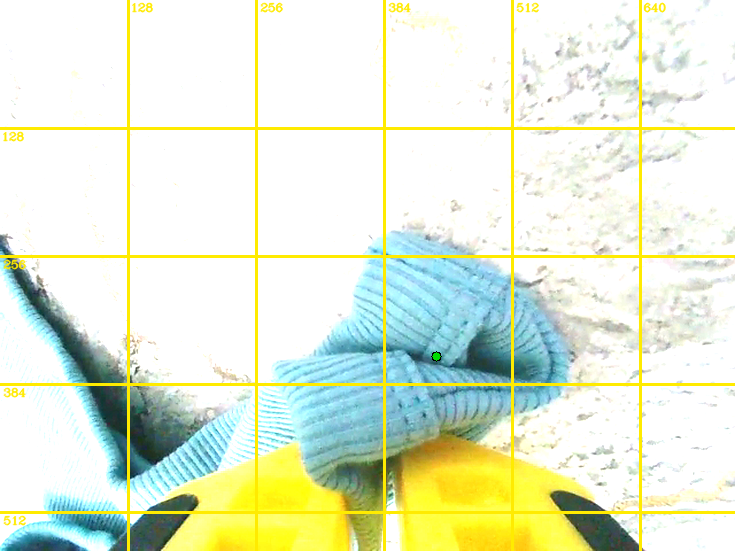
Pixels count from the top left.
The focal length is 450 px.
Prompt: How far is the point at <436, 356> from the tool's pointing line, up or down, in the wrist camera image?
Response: 1.1 inches up

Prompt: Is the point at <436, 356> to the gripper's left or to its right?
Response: right

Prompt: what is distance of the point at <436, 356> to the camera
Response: 2.9 inches

